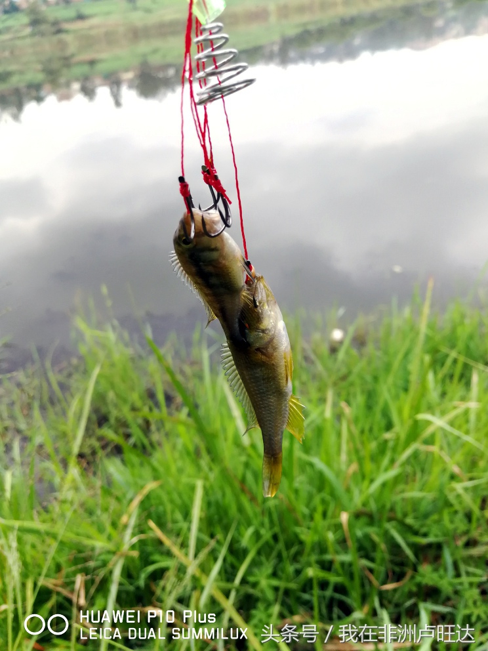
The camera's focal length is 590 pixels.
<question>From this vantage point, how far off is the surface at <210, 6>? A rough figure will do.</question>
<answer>21 cm.</answer>
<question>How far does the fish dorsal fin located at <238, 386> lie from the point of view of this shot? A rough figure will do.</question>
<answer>25 cm.</answer>
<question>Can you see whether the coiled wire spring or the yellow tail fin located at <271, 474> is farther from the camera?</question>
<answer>The yellow tail fin.</answer>
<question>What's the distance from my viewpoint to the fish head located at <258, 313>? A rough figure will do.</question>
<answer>23 cm.</answer>
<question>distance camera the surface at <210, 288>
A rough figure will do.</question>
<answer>21 cm.</answer>
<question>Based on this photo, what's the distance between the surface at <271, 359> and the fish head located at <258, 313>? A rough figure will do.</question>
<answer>2 cm.</answer>
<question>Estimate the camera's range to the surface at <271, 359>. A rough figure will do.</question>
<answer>23 cm.</answer>
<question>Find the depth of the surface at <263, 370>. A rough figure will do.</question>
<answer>23 cm.</answer>
